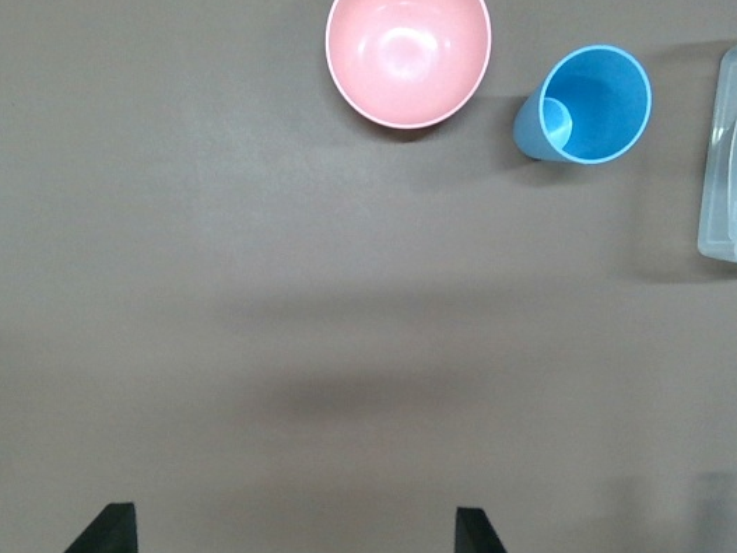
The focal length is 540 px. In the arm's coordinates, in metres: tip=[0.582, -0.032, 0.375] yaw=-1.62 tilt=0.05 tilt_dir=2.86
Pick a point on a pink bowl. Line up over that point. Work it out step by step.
Pink bowl: pixel (409, 45)
Where the gripper would land: (325, 319)
Gap right in the image ≈ 0.079 m
Gap up in the image ≈ 0.247 m
Image right, in the arm's axes = (cos(yaw), sin(yaw)) = (cos(-1.62), sin(-1.62)) = (-0.049, -0.999)
Image up, in the arm's axes = (-sin(yaw), cos(yaw)) = (0.999, -0.049)
Move = gap right × image right + gap up × image up = 0.079 × (-0.049, -0.999) + 0.247 × (0.999, -0.049) = (0.243, -0.091) m
Goal = tip + move = (0.582, -0.032) + (0.243, -0.091) = (0.825, -0.123) m
Distance to move = √(0.243² + (-0.091)²) = 0.259 m
Lined up to begin with (within 0.02 m)? 0.259 ≥ 0.02, so no
